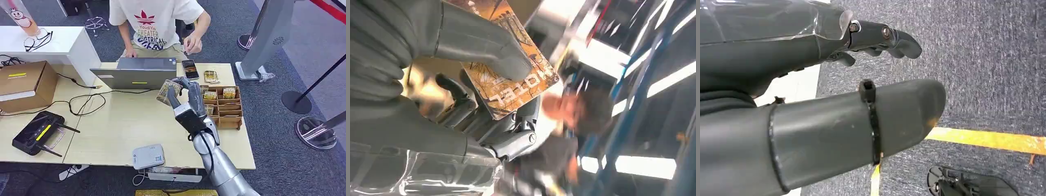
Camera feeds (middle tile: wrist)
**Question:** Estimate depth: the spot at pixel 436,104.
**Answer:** 60.1 cm

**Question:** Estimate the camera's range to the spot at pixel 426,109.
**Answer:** 56.8 cm

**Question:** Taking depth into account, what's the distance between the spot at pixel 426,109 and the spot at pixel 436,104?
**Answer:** 4.1 cm

